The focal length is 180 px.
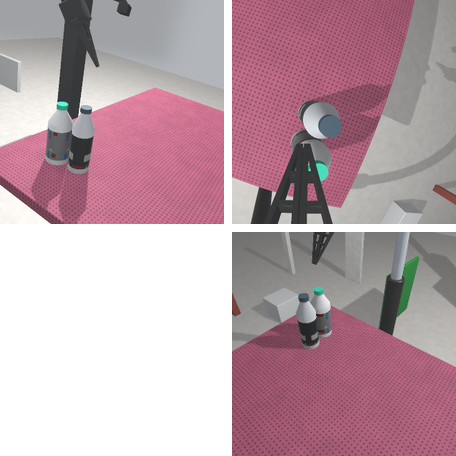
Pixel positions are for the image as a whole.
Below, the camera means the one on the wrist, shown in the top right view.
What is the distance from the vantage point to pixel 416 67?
143.4 centimetres

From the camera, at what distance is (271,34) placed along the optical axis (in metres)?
0.373

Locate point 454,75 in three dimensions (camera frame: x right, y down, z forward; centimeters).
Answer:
(111.8, -35.6, 160.4)

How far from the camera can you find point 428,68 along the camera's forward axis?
4.857 ft

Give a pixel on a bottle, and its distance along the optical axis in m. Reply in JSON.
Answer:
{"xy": [317, 150], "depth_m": 0.291}

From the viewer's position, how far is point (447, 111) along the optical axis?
1.602 meters

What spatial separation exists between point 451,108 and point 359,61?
156.1 cm

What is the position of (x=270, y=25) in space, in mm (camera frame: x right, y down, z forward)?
(-166, -204, 370)

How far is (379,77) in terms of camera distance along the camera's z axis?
1.532 feet

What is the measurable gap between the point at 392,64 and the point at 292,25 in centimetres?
27.6

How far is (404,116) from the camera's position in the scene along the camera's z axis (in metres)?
1.433

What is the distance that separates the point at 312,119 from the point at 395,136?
4.120 feet

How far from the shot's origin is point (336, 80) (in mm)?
432

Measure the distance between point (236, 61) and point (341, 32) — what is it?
0.856 feet

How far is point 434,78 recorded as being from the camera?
4.970ft

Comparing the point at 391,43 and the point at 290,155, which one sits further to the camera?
the point at 391,43
